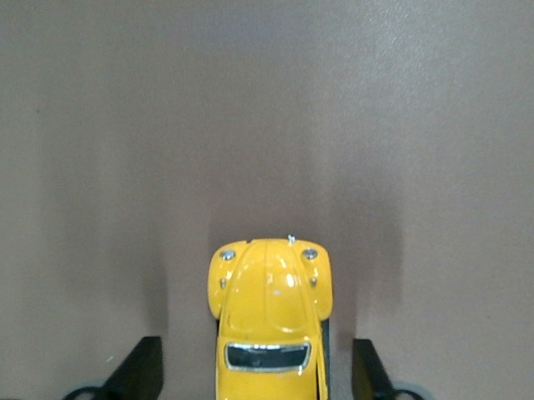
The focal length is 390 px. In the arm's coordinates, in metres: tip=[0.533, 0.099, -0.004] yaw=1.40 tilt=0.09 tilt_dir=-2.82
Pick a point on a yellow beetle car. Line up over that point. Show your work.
Yellow beetle car: pixel (269, 339)
Going straight down, the gripper lands at: (260, 352)
Offset right in the picture ≈ 0.007 m
Offset up in the picture ≈ 0.018 m
Picture right, in the arm's axes = (cos(yaw), sin(yaw)) = (cos(1.40), sin(1.40)) = (0.170, 0.985)
Picture up, in the arm's axes = (-sin(yaw), cos(yaw)) = (-0.985, 0.170)
Move = offset right × picture right + offset up × picture up = 0.007 × (0.170, 0.985) + 0.018 × (-0.985, 0.170) = (-0.017, 0.010) m
New position = tip + move = (0.533, 0.099) + (-0.017, 0.010) = (0.516, 0.109) m
Distance to move = √((-0.017)² + 0.010²) = 0.01972 m
Lined up already (within 0.02 m)? 0.01972 < 0.02, so yes
